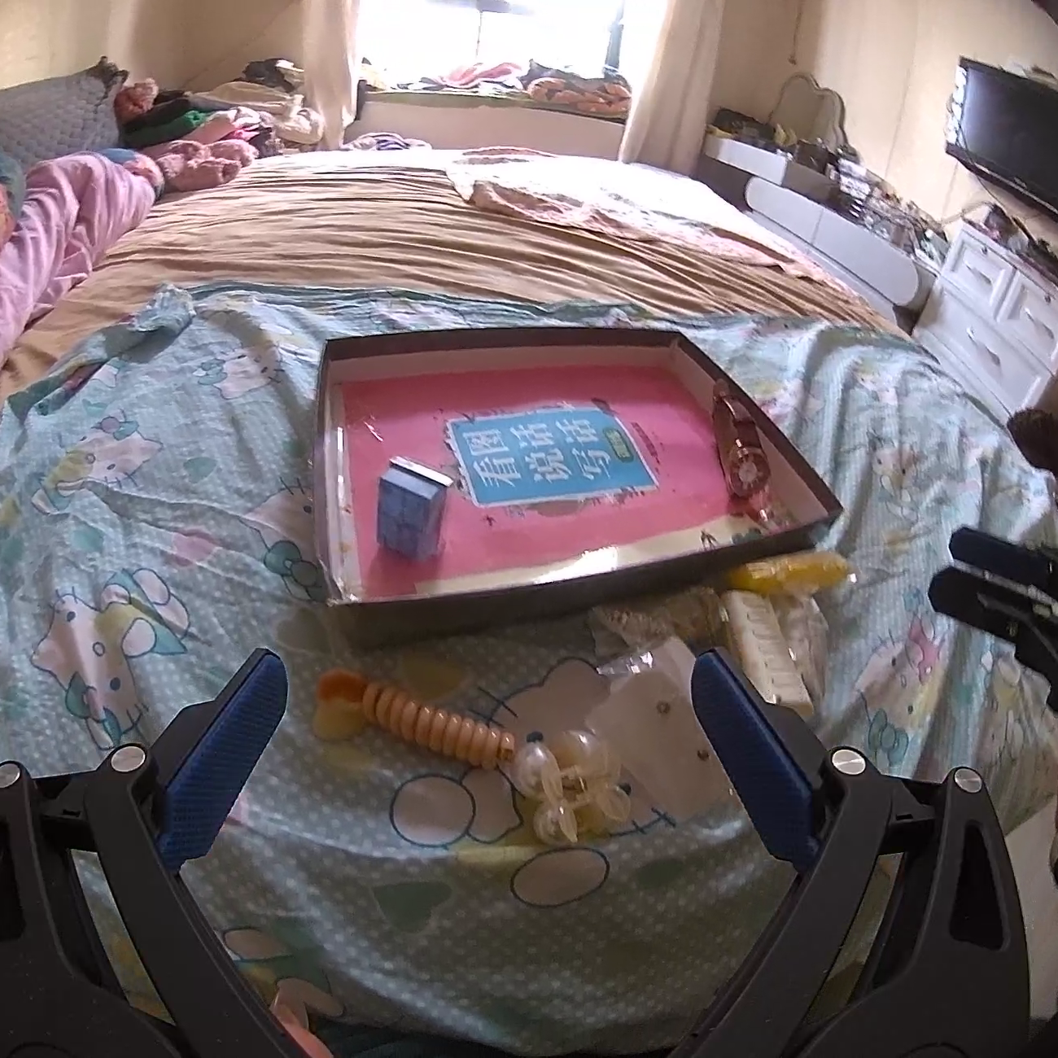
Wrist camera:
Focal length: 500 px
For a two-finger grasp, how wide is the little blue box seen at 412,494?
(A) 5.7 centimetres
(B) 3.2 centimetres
B
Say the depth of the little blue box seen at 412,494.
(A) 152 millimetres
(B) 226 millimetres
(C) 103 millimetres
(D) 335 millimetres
B
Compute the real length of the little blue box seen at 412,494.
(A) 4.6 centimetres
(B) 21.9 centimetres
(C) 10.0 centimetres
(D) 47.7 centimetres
A
